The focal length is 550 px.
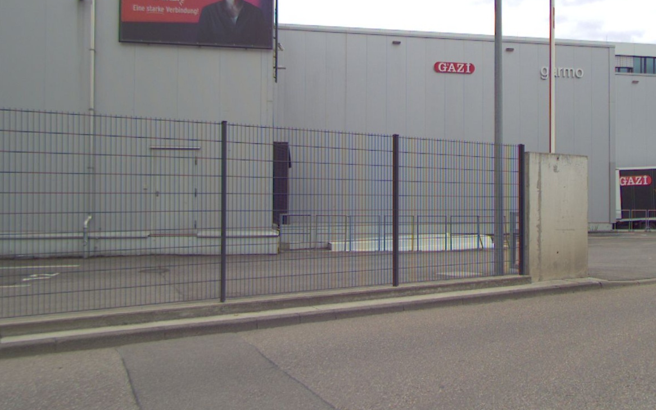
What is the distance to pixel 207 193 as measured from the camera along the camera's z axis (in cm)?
1511

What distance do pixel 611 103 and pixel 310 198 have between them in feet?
69.6

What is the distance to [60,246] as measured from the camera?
14562 millimetres

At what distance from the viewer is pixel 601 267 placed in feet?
34.2

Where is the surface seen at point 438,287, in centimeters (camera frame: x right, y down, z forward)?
(162, 116, 806)

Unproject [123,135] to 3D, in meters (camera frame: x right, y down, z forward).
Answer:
(-5.36, -1.77, 14.85)

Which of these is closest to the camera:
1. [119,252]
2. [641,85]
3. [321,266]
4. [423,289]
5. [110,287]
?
[423,289]

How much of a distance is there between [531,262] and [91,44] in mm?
12208

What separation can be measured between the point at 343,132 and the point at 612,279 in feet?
61.4

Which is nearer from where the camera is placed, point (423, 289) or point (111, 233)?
point (423, 289)

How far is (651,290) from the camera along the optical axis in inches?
326

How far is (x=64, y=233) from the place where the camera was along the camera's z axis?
575 inches

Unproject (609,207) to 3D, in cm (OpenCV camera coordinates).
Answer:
(1484, 14, 2838)

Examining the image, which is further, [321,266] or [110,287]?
[321,266]

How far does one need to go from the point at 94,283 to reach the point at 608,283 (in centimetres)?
848

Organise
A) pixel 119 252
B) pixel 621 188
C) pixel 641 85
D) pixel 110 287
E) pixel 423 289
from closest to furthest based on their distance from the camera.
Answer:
1. pixel 423 289
2. pixel 110 287
3. pixel 119 252
4. pixel 621 188
5. pixel 641 85

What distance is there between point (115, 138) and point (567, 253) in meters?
11.4

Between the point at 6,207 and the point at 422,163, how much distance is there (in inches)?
719

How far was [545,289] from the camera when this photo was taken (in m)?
8.49

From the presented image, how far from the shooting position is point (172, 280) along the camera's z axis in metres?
9.14

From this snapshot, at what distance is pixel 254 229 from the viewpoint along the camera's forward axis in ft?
49.6

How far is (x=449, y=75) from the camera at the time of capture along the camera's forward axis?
27473mm

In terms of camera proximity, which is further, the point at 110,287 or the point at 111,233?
the point at 111,233
